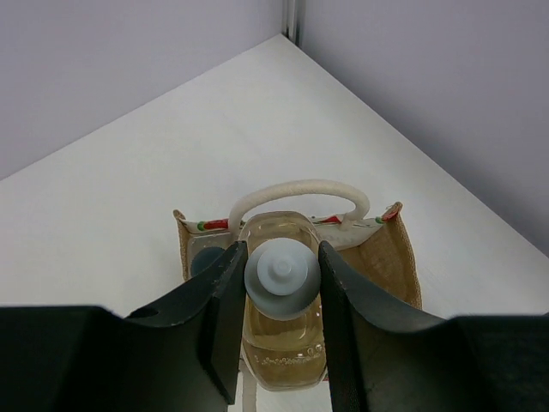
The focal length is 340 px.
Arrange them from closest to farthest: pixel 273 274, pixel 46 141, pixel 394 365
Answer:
pixel 394 365
pixel 273 274
pixel 46 141

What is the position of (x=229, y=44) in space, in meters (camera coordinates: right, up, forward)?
(-0.088, 0.289, 0.595)

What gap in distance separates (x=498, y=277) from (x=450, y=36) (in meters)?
0.33

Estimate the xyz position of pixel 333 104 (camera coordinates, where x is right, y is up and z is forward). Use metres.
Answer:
(0.094, 0.177, 0.579)

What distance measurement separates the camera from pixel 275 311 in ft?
0.42

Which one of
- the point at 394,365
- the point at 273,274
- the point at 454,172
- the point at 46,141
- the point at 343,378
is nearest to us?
the point at 394,365

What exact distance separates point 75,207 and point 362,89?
1.680ft

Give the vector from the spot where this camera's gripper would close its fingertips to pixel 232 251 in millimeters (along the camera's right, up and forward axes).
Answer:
(-19, 2, -21)

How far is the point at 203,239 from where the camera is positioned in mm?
298

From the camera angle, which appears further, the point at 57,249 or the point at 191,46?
the point at 191,46

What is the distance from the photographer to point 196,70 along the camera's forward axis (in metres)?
0.59

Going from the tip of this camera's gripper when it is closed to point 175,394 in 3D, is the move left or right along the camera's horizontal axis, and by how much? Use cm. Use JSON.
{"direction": "left", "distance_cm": 2.0}

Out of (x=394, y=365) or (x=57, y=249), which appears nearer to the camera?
(x=394, y=365)

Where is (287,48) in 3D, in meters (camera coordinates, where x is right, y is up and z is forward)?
(0.017, 0.302, 0.638)

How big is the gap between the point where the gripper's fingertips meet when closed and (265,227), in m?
0.02

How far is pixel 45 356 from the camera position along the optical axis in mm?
32

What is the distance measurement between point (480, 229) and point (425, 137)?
0.566 ft

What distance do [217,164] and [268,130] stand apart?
10.3 centimetres

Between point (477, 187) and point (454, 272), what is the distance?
0.529 ft

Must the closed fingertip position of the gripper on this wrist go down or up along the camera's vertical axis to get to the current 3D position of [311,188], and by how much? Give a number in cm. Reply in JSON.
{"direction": "up", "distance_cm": 3.0}

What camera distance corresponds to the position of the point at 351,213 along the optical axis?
289mm

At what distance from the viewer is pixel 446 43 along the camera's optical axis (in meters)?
0.44

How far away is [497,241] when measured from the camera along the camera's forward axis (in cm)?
47.3

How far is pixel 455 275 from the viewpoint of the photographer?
0.45 meters

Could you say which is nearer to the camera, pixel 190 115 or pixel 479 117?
pixel 479 117

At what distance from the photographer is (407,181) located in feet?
1.69

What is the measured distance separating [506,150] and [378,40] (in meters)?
0.25
